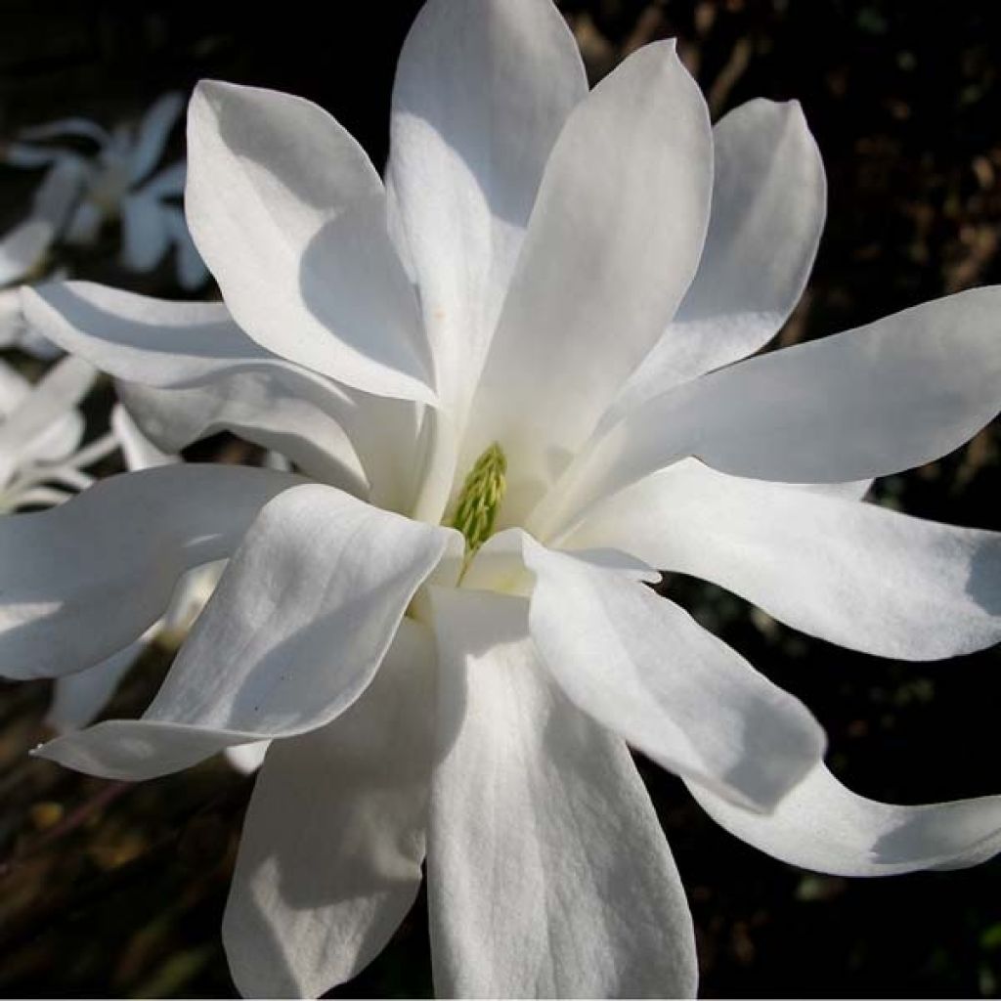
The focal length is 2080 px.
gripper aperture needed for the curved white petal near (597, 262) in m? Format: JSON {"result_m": 0.015}
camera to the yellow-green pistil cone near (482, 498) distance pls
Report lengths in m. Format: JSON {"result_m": 0.201}
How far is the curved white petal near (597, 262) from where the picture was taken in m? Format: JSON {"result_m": 0.192}
